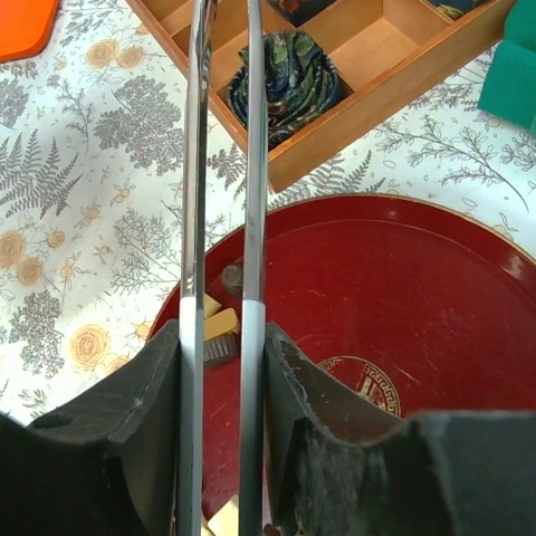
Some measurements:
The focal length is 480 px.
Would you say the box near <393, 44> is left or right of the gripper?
right
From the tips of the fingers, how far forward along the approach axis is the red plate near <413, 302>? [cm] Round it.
12 cm
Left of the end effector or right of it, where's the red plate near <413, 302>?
right
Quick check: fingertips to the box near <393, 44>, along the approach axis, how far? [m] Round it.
0.33 m
